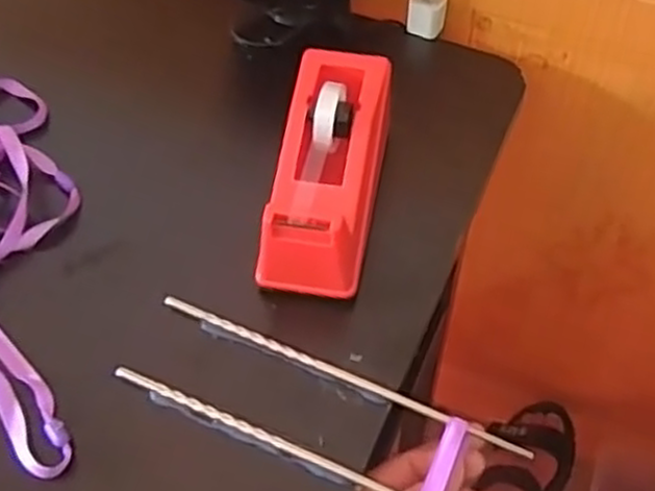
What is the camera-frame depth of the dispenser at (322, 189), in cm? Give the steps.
Edge pixels: (349, 52), (303, 295)
True span parallel to the image plane ≈ 15.5 cm
Span in pixels = √((349 − 303)² + (295 − 52)²) = 247 px
Focal length ≈ 770 px
Distance = focal length × true span ÷ span in pixels = 770 × 15.5 ÷ 247 = 48.3 cm
